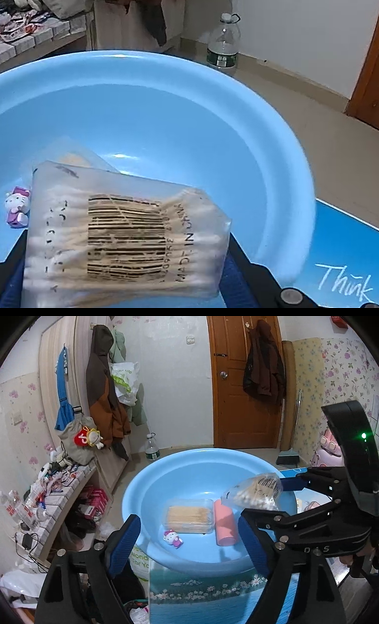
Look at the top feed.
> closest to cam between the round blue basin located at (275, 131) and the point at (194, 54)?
the round blue basin located at (275, 131)
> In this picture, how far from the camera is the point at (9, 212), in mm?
about 210 mm
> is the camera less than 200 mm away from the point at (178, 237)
yes
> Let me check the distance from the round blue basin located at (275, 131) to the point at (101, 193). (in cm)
about 13.3 cm
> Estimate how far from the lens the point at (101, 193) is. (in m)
about 0.104 m
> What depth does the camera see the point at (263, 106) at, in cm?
about 21.4 cm
